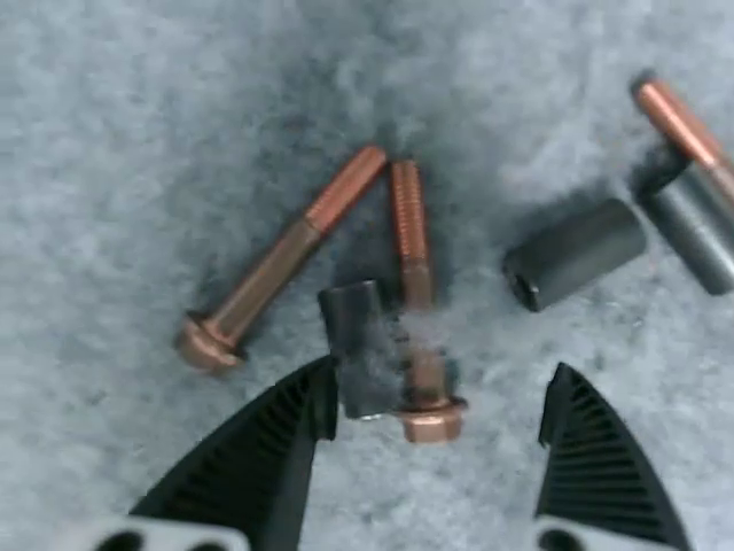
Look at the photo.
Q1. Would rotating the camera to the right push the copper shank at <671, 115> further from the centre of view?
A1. no

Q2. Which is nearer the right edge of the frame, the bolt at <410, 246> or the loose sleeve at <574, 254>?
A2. the loose sleeve

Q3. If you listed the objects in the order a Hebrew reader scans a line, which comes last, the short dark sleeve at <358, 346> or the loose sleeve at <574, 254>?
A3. the short dark sleeve

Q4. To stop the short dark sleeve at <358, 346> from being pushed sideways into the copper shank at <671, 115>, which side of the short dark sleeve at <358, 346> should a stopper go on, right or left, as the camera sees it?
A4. right

